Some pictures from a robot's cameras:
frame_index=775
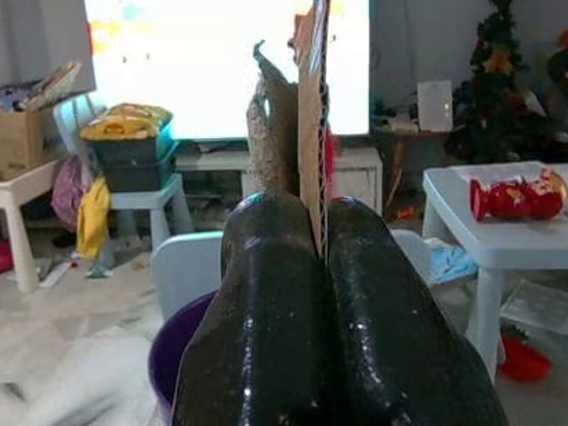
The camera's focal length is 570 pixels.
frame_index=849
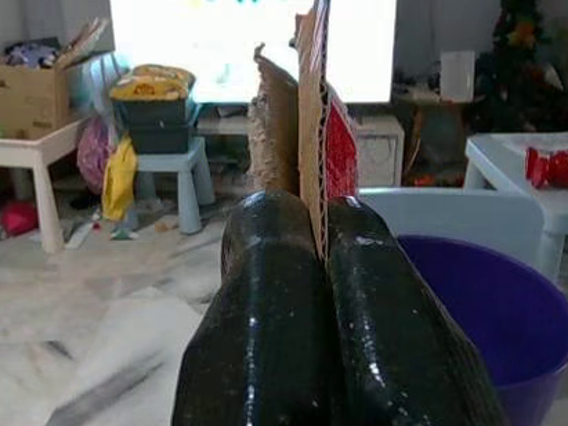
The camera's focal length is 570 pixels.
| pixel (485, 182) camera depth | 147.2 centimeters. |
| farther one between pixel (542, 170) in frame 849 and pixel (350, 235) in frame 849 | Pixel (542, 170) in frame 849. |
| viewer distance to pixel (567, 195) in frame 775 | 124.2 centimeters. |
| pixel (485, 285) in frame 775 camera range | 110.1 centimeters. |
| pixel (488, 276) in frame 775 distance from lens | 109.3 centimeters. |
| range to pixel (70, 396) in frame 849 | 129.6 centimeters. |
